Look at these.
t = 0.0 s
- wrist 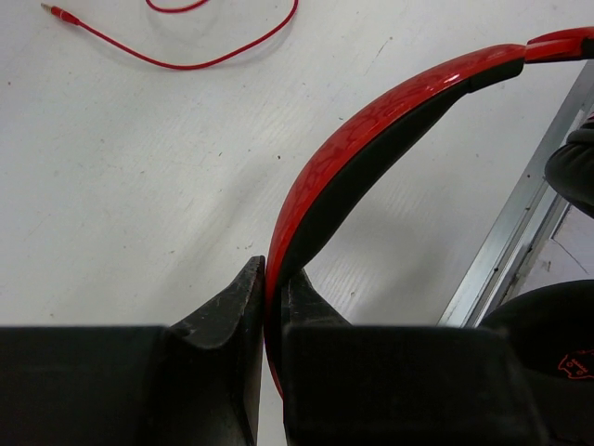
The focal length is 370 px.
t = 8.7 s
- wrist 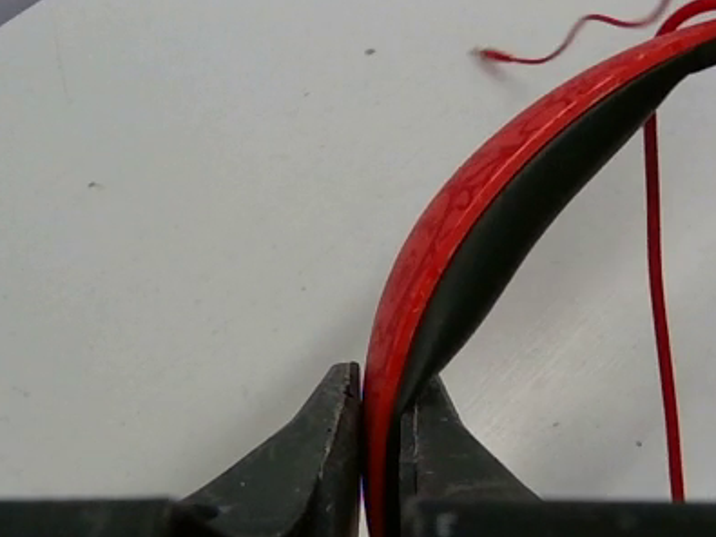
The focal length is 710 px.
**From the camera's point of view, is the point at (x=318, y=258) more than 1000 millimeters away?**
No

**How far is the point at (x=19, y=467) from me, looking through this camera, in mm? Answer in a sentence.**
From where the picture was taken, the point at (x=19, y=467) is about 403 millimeters away.

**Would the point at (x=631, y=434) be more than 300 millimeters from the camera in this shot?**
Yes

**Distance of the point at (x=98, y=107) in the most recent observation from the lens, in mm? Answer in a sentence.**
The point at (x=98, y=107) in the most recent observation has a depth from the camera of 510 millimeters.

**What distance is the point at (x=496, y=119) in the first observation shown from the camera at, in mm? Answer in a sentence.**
The point at (x=496, y=119) in the first observation shown lies at roughly 303 millimeters from the camera.

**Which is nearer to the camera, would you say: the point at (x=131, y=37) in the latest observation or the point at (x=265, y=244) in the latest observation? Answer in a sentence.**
Depth-wise, of the point at (x=131, y=37) in the latest observation and the point at (x=265, y=244) in the latest observation, the nearer is the point at (x=265, y=244) in the latest observation.

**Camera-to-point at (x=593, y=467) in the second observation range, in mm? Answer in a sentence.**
The point at (x=593, y=467) in the second observation sits 364 millimeters from the camera.

